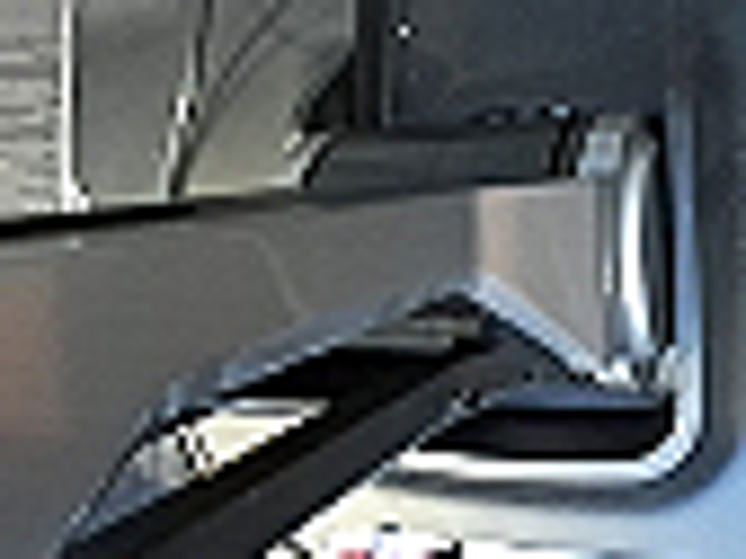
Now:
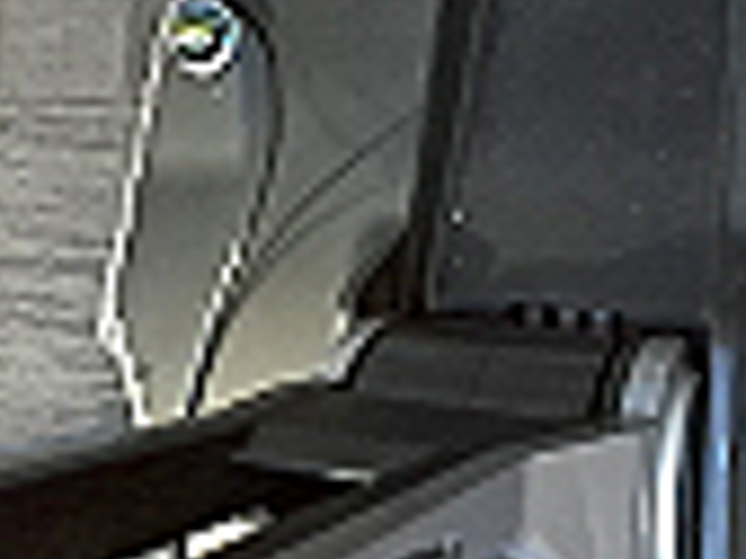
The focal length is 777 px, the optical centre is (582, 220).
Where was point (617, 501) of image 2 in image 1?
[578, 248]
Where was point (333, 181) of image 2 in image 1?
[275, 12]
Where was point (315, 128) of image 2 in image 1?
out of view
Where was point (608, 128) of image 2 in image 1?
out of view
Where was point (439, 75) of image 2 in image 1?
out of view
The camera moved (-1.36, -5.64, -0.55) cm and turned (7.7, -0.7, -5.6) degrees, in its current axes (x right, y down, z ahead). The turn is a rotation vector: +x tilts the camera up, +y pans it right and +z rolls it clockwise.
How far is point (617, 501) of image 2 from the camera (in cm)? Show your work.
In image 1: (578, 248)
Lens distortion: small
Corrected for the turn = (578, 248) rotated by (-7.7, 0.7, 5.6) degrees = (580, 353)
Disparity in y = 353 - 501 = -148 px
Pixels from centre = 353 - 220 = 133 px
Depth = (focal length * move down - pixels from centre * move ahead) / disparity = (777 * (-5.64) - 133 * (-0.55)) / (-148) = (-4382.28 - (-73.15)) / (-148) = -4309.13 / (-148) = 29.1 cm
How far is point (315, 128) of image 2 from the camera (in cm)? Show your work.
In image 1: out of view, so can't triangulate
Depth ~ 50.2 cm
